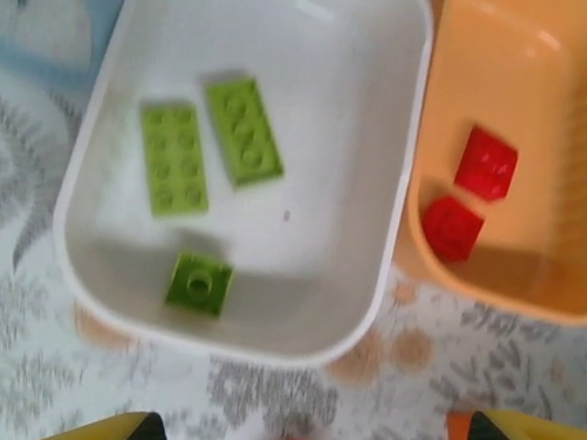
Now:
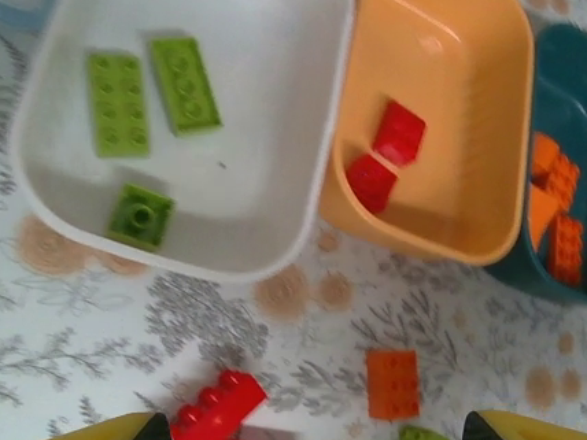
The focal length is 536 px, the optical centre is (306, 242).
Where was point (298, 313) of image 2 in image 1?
[371, 375]
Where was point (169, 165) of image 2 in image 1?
[229, 220]
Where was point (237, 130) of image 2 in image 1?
[302, 177]
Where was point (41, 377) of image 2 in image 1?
out of view
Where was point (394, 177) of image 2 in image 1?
[479, 220]
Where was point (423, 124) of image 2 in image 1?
[514, 152]
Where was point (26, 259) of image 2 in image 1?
[85, 332]
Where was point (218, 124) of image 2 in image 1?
[280, 172]
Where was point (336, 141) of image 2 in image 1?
[412, 195]
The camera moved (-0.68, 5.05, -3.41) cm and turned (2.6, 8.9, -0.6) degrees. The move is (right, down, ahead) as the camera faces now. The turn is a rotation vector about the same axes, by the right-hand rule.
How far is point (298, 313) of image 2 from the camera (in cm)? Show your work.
In image 1: (371, 375)
Lens distortion: small
Corrected for the turn = (371, 375) rotated by (-2.6, -8.9, 0.6) degrees = (286, 400)
Parallax in y = 400 − 313 = 87 px
Pixels from centre = 400 − 242 = 158 px
Depth = (focal length × move down − pixels from centre × move ahead) / parallax = (536 × 5.05 − 158 × (-3.41)) / 87 = (2706.8 − (-538.78)) / 87 = 3245.58 / 87 = 37.3 cm
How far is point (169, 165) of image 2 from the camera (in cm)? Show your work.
In image 1: (229, 220)
Lens distortion: small
Corrected for the turn = (229, 220) rotated by (-2.6, -8.9, 0.6) degrees = (142, 243)
Parallax in y = 243 − 165 = 78 px
Pixels from centre = 243 − 242 = 1 px
Depth = (focal length × move down − pixels from centre × move ahead) / parallax = (536 × 5.05 − 1 × (-3.41)) / 78 = (2706.8 − (-3.41)) / 78 = 2710.21 / 78 = 34.7 cm
